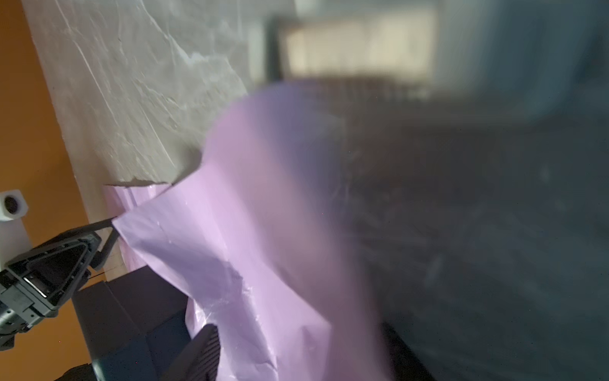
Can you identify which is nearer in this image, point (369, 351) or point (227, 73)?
point (369, 351)

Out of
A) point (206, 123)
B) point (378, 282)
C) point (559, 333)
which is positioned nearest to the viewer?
point (559, 333)

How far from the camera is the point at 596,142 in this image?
5.0 centimetres

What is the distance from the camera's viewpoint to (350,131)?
0.279 ft

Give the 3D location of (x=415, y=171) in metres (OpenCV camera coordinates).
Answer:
(0.031, -0.005, 0.075)

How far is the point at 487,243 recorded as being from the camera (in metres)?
0.07

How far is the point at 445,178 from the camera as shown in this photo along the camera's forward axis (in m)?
0.07

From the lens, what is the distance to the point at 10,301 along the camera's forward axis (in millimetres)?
261

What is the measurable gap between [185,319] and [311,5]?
224 mm

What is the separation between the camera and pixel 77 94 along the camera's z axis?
14.20 inches

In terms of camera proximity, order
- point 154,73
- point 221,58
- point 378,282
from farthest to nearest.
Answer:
1. point 154,73
2. point 221,58
3. point 378,282

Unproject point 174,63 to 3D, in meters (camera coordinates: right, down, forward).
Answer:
(-0.078, -0.071, 0.152)

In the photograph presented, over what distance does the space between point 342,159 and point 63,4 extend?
409 mm

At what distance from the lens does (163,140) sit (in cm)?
19.0

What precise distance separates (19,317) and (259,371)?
0.34 metres

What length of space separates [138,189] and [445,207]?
0.28 meters

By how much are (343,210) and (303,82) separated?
4.6 cm

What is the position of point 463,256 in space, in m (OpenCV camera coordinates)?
(0.043, 0.017, 0.072)

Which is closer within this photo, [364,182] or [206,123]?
[364,182]

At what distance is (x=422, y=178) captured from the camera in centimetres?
7.4

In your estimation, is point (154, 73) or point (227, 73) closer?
point (227, 73)

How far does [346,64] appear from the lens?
0.262 feet

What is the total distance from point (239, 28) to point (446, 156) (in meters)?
0.09
